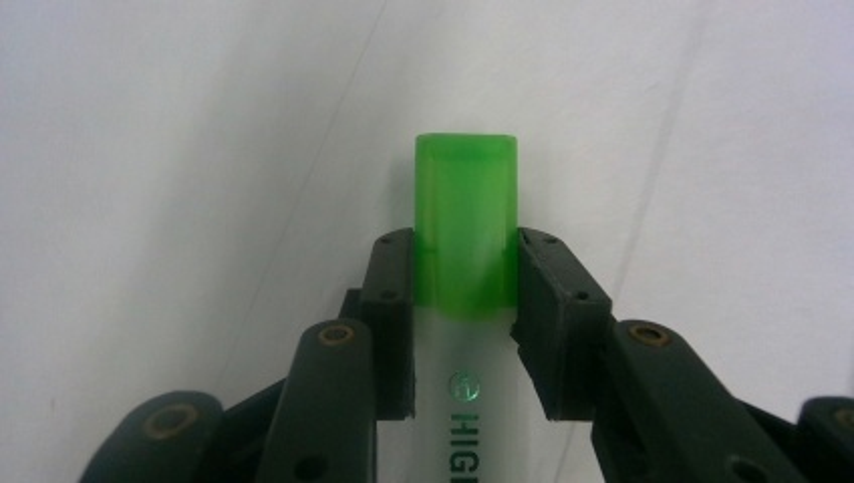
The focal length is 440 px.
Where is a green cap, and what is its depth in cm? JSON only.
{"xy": [464, 162], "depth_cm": 8.9}
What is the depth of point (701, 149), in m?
0.130
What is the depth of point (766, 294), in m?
0.126
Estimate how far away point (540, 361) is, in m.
0.079
